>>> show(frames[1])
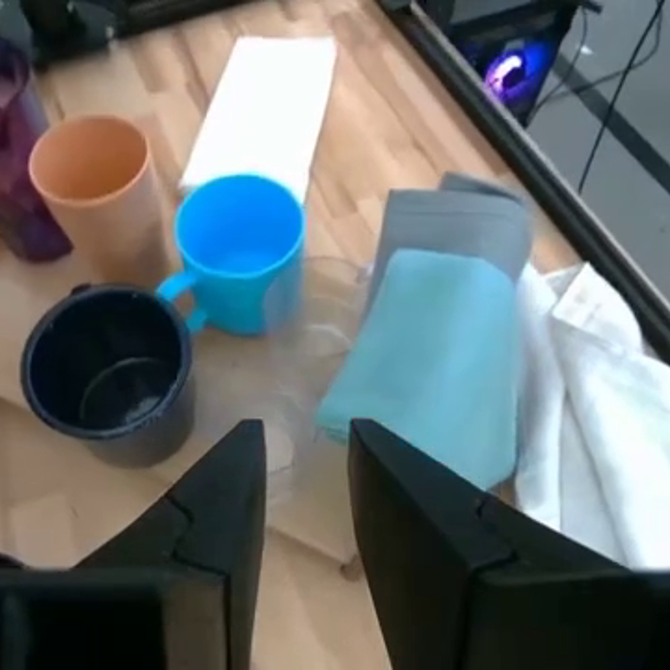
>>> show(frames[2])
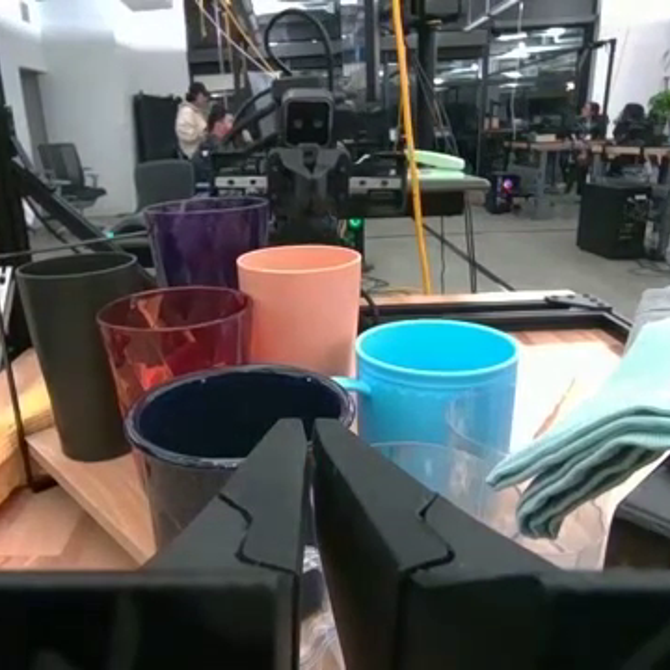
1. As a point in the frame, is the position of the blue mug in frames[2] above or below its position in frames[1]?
Below
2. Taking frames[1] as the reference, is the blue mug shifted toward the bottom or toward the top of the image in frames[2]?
Toward the bottom
